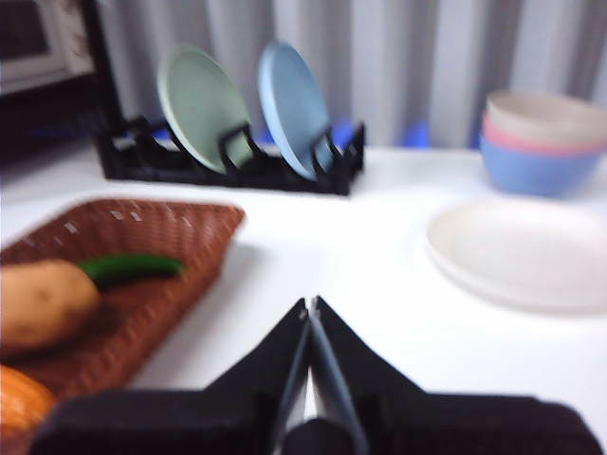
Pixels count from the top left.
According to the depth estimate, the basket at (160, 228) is 0.448 m from the camera.
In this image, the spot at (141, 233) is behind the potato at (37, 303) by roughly 0.160 m.
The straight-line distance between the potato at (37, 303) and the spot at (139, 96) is 0.693 m.
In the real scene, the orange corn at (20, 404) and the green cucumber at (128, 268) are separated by 0.161 m, point to point.
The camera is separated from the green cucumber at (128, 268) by 0.391 m.
